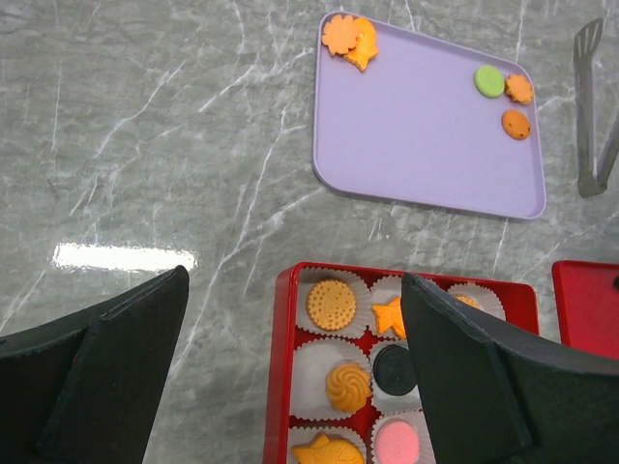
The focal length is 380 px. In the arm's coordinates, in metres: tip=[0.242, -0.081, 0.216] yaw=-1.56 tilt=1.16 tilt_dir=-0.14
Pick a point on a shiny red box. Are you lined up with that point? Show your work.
Shiny red box: at (518, 299)
Where the gripper would land if lowered vertically: (228, 309)
Gap right in the image: about 0.284 m
Gap up in the image: about 0.014 m
Image right, in the arm's axes = (cos(yaw), sin(yaw)) = (cos(-1.56), sin(-1.56)) = (0.011, -1.000)
Image up, in the arm's axes = (-sin(yaw), cos(yaw)) = (1.000, 0.011)
Move = gap right * image right + gap up * image up = 0.284 * (0.011, -1.000) + 0.014 * (1.000, 0.011) = (0.017, -0.284) m
Target = tip + move = (0.242, -0.081) + (0.017, -0.284) = (0.259, -0.365) m
Distance to move = sqrt(0.017^2 + (-0.284)^2) = 0.285 m
Lined up (within 0.02 m)? 0.285 >= 0.02, so no
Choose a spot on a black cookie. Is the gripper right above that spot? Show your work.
Black cookie: at (394, 374)
Where the gripper would land if lowered vertically: (228, 309)
Gap right in the image: about 0.156 m
Gap up in the image: about -0.058 m
Image right, in the arm's axes = (cos(yaw), sin(yaw)) = (cos(-1.56), sin(-1.56)) = (0.011, -1.000)
Image up, in the arm's axes = (-sin(yaw), cos(yaw)) = (1.000, 0.011)
Move = gap right * image right + gap up * image up = 0.156 * (0.011, -1.000) + (-0.058) * (1.000, 0.011) = (-0.056, -0.157) m
Target = tip + move = (0.242, -0.081) + (-0.056, -0.157) = (0.186, -0.238) m
Distance to move = sqrt((-0.056)^2 + (-0.157)^2) = 0.167 m
Lined up (within 0.02 m)? 0.167 >= 0.02, so no
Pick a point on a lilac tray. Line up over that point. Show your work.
Lilac tray: at (407, 130)
Where the gripper would land if lowered vertically: (228, 309)
Gap right in the image: about 0.191 m
Gap up in the image: about 0.208 m
Image right, in the arm's axes = (cos(yaw), sin(yaw)) = (cos(-1.56), sin(-1.56)) = (0.011, -1.000)
Image up, in the arm's axes = (-sin(yaw), cos(yaw)) = (1.000, 0.011)
Move = gap right * image right + gap up * image up = 0.191 * (0.011, -1.000) + 0.208 * (1.000, 0.011) = (0.210, -0.189) m
Target = tip + move = (0.242, -0.081) + (0.210, -0.189) = (0.452, -0.270) m
Distance to move = sqrt(0.210^2 + (-0.189)^2) = 0.283 m
Lined up to begin with (within 0.02 m)? 0.283 >= 0.02, so no
